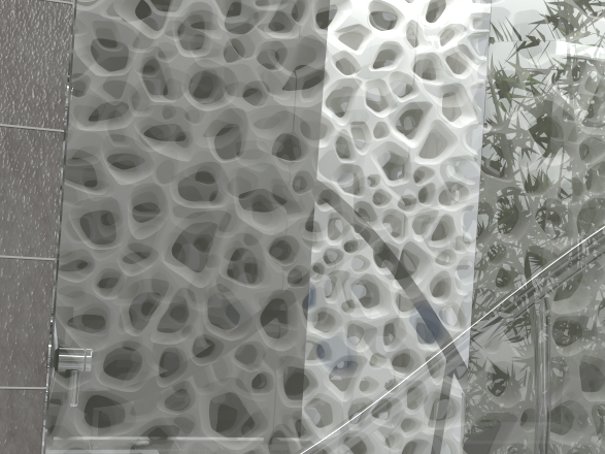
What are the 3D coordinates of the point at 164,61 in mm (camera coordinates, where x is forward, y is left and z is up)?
(992, 148, 178)

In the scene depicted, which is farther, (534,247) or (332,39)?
(534,247)

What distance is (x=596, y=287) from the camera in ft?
3.73

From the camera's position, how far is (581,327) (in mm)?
1130

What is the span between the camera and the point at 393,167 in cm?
106

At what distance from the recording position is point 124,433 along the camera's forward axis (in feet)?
3.21

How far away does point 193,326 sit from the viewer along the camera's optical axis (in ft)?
3.28

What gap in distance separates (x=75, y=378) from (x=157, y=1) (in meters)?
0.41

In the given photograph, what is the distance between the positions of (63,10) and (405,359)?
0.54m

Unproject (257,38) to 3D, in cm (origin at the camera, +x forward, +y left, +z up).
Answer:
(102, 5, 21)

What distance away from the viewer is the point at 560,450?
3.68ft

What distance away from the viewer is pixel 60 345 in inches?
37.8

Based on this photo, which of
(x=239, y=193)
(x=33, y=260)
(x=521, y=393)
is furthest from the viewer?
(x=521, y=393)

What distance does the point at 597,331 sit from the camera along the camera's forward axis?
1.14 m

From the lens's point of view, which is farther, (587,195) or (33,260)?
(587,195)

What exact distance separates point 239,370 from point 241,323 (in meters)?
0.05

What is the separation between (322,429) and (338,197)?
0.26 m

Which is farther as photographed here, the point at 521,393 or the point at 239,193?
the point at 521,393

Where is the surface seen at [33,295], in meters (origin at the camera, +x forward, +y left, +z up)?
(0.95, 0.28, -0.07)

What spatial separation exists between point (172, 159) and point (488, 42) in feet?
1.33

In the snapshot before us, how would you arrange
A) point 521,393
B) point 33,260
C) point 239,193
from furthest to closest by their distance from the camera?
1. point 521,393
2. point 239,193
3. point 33,260

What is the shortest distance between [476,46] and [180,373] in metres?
0.52

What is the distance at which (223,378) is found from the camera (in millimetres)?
1007
